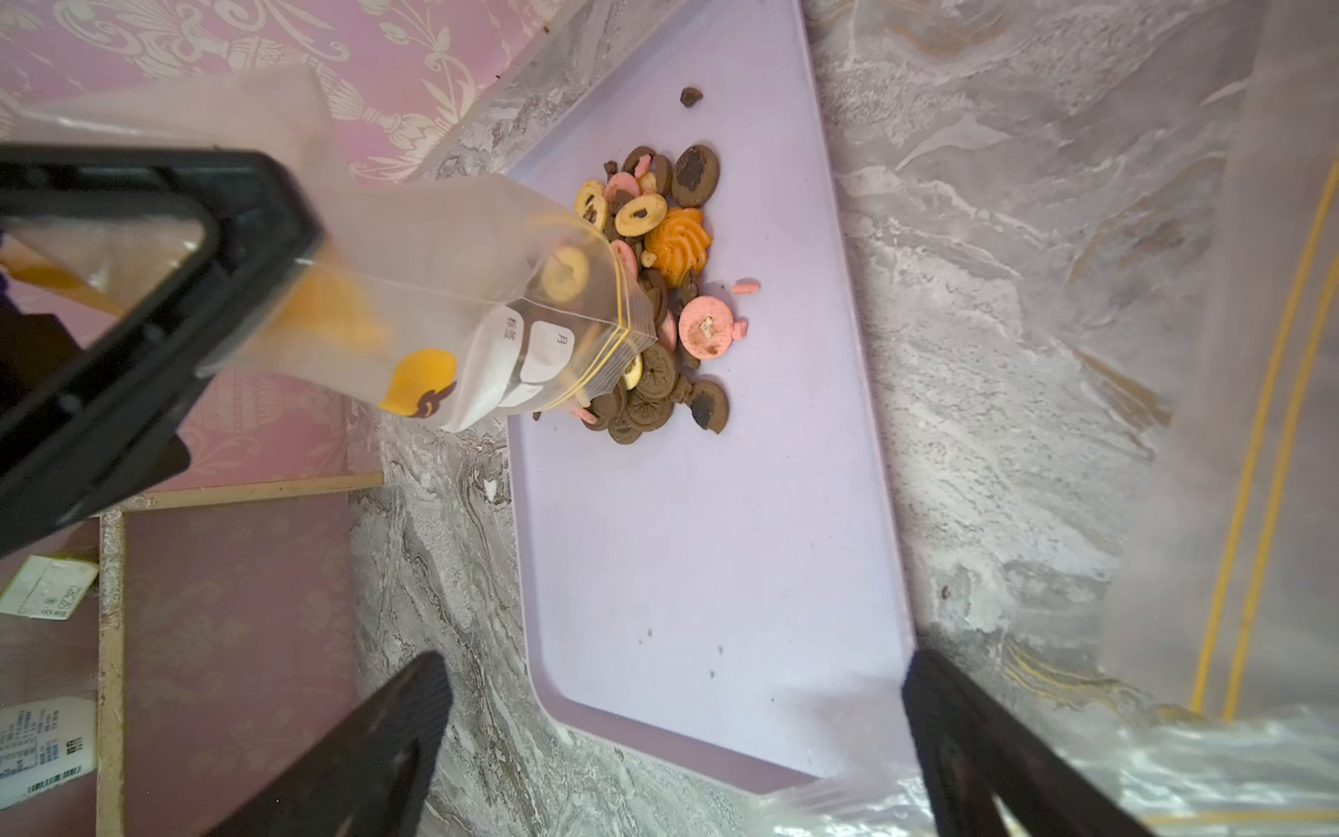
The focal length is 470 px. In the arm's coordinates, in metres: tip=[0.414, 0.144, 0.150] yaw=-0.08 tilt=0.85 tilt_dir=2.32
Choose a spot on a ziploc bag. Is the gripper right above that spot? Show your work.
Ziploc bag: at (448, 329)
Where the gripper would land: (877, 558)
Offset right in the picture ≈ -0.062 m
Offset up in the picture ≈ 0.072 m
Picture right, in the arm's axes = (cos(yaw), sin(yaw)) = (cos(-0.08), sin(-0.08)) = (0.997, -0.080)
Picture up, in the arm's axes = (-sin(yaw), cos(yaw)) = (0.080, 0.997)
Move = offset right * picture right + offset up * picture up = -0.062 * (0.997, -0.080) + 0.072 * (0.080, 0.997) = (-0.056, 0.077) m
Goal = tip + move = (0.414, 0.144) + (-0.056, 0.077) = (0.358, 0.221) m
Distance to move = sqrt((-0.056)^2 + 0.077^2) = 0.095 m
Lined up (within 0.02 m)? 0.095 >= 0.02, so no
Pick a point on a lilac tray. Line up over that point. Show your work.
Lilac tray: at (718, 623)
Where the gripper would land: (877, 558)
Offset right in the picture ≈ -0.082 m
Offset up in the picture ≈ -0.044 m
Picture right, in the arm's axes = (cos(yaw), sin(yaw)) = (cos(-0.08), sin(-0.08)) = (0.997, -0.080)
Picture up, in the arm's axes = (-sin(yaw), cos(yaw)) = (0.080, 0.997)
Move = offset right * picture right + offset up * picture up = -0.082 * (0.997, -0.080) + (-0.044) * (0.080, 0.997) = (-0.085, -0.037) m
Goal = tip + move = (0.414, 0.144) + (-0.085, -0.037) = (0.329, 0.107) m
Distance to move = sqrt((-0.085)^2 + (-0.037)^2) = 0.093 m
Lined up before the move (within 0.02 m)? 0.093 >= 0.02, so no
